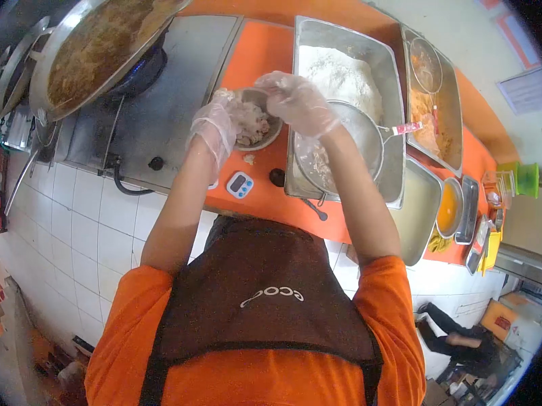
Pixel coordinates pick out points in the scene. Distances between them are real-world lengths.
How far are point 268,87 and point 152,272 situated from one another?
0.355 meters

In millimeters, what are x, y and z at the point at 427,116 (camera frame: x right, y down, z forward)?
(635, -337, 602)

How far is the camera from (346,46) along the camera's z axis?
51.6cm

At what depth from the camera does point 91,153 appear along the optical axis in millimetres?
472

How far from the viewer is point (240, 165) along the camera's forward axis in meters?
0.560

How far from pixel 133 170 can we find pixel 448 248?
1340 millimetres

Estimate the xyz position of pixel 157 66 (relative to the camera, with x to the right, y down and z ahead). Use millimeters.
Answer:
(-375, -473, 518)

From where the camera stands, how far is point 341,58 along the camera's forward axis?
1.880 feet

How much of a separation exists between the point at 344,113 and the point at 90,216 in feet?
6.516

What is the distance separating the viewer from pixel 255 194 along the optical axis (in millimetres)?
572

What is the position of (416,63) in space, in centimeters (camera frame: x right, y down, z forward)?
(66.3, -60.3, 58.8)

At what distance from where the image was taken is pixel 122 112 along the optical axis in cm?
49.9

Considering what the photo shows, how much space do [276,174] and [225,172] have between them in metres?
0.137

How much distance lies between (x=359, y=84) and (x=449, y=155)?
48.8 cm

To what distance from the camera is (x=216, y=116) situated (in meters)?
0.322

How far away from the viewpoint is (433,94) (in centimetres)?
57.8

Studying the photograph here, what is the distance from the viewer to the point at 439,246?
70.4cm

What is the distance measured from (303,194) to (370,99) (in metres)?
0.427
